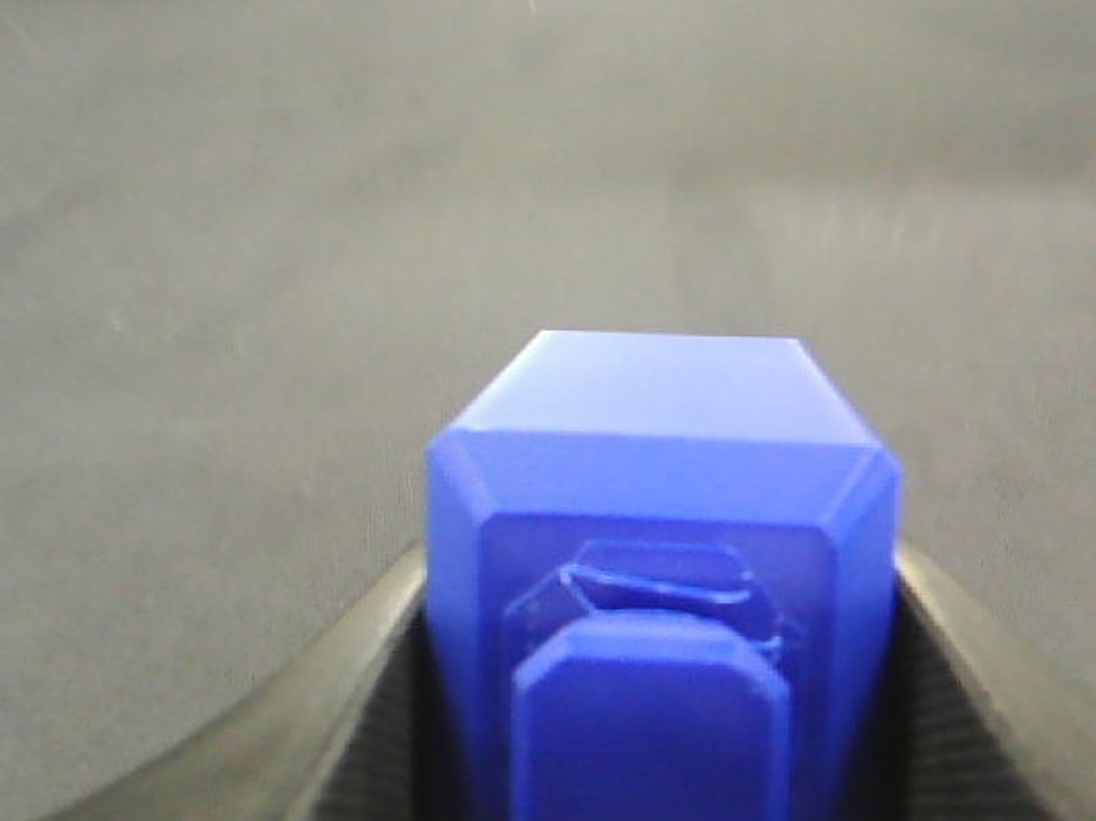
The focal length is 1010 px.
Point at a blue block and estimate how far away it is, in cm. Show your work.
Position in the image: (661, 512)
Opposite edges: (427, 603), (890, 611)
Span in pixels = sqrt((890 - 427)^2 + (611 - 603)^2) = 463 px
Real span: about 4.7 cm
Distance from the camera = focal length * real span / span in pixels = 1010 * 4.7 / 463 = 10.3 cm
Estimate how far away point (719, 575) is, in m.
0.094
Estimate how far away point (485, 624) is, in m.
0.096
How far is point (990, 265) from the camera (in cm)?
54.7
